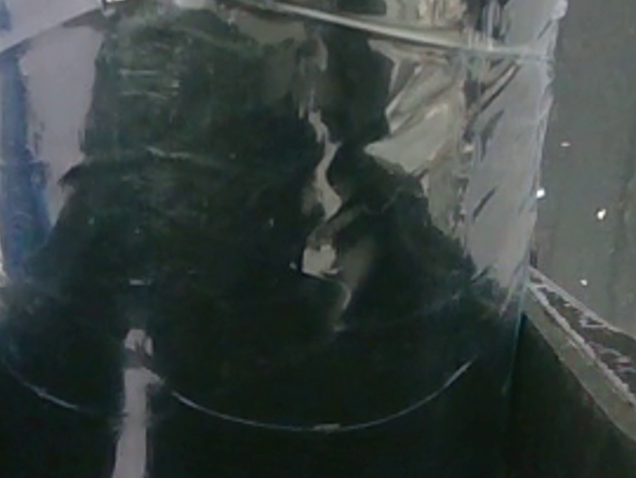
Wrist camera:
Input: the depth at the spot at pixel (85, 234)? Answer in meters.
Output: 0.083
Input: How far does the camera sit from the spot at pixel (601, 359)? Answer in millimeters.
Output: 99
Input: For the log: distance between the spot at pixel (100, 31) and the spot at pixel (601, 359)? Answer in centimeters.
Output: 6.1
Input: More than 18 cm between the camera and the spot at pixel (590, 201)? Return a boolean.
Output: true
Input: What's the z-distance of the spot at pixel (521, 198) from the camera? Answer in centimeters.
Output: 9.9
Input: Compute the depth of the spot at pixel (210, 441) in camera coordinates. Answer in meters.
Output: 0.090
